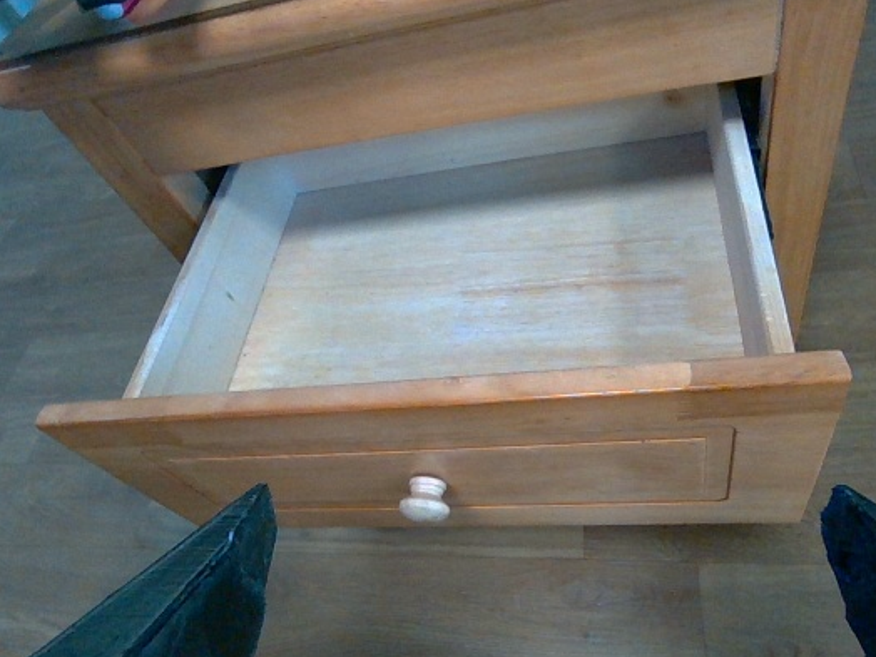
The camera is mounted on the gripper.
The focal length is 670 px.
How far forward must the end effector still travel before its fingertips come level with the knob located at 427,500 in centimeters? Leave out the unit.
16.8
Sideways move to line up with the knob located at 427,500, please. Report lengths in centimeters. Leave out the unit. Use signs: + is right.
-3.5
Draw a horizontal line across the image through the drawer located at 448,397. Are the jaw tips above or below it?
below
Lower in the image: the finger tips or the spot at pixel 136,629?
the spot at pixel 136,629
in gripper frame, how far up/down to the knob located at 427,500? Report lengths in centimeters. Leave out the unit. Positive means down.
15.5
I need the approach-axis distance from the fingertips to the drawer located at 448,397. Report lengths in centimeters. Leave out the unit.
15.3
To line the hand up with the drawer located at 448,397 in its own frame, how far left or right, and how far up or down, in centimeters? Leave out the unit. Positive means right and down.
-2.2, 8.4
